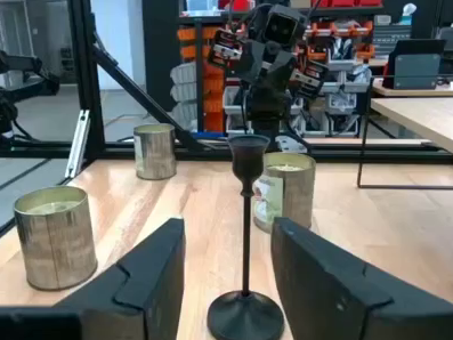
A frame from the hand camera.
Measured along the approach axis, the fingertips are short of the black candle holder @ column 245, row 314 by 6.3 inches.
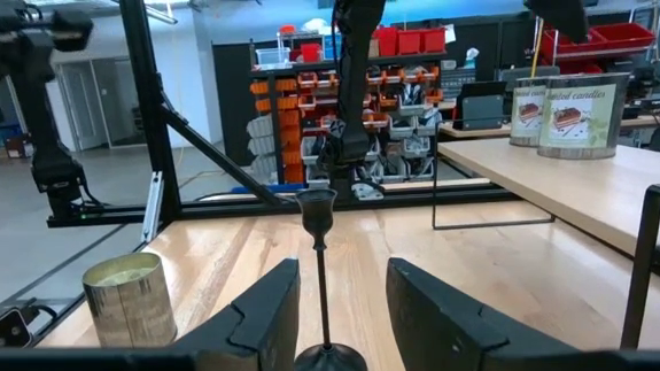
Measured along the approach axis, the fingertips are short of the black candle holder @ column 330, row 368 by 6.1 inches.
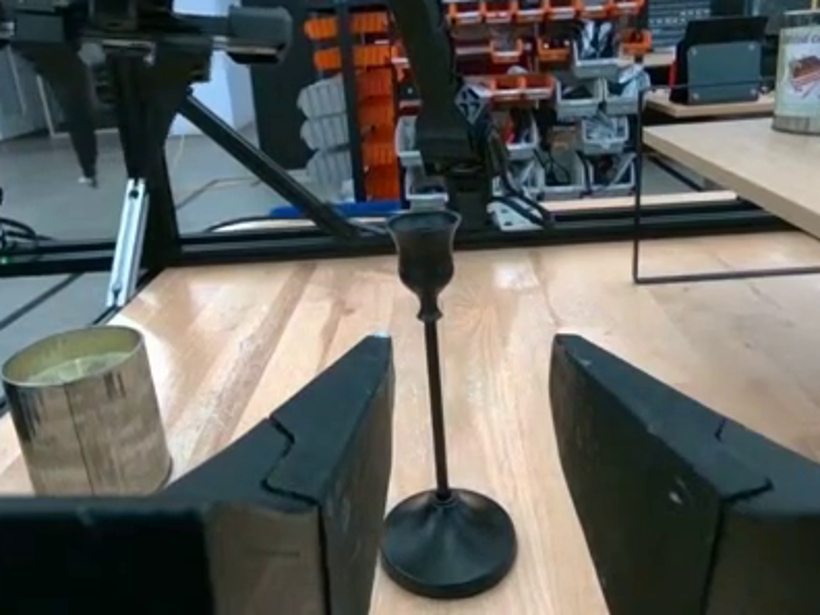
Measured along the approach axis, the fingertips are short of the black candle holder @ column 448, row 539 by 6.0 inches.
